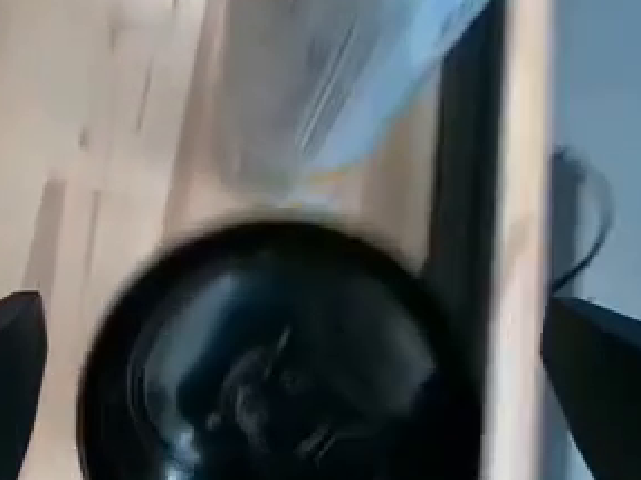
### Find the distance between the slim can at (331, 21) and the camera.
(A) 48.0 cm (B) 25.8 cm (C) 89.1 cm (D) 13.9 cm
D

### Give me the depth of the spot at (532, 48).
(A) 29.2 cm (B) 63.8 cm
A

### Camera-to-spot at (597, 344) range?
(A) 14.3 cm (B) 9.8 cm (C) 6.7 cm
B

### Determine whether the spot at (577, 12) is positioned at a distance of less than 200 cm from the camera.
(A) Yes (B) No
A

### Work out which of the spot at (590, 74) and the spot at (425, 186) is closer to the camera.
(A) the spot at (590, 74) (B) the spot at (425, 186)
B

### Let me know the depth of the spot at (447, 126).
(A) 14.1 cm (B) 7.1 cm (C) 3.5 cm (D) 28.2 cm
D

